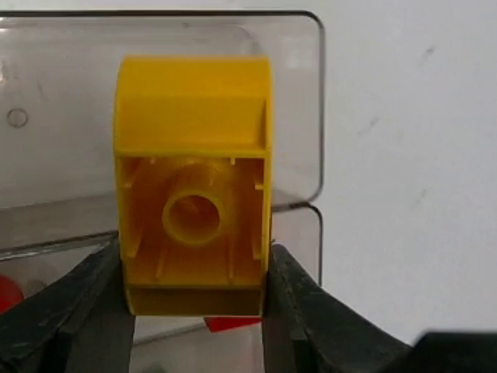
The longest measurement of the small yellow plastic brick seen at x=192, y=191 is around 5.9 centimeters.
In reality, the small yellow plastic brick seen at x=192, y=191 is 3.2 centimeters wide.
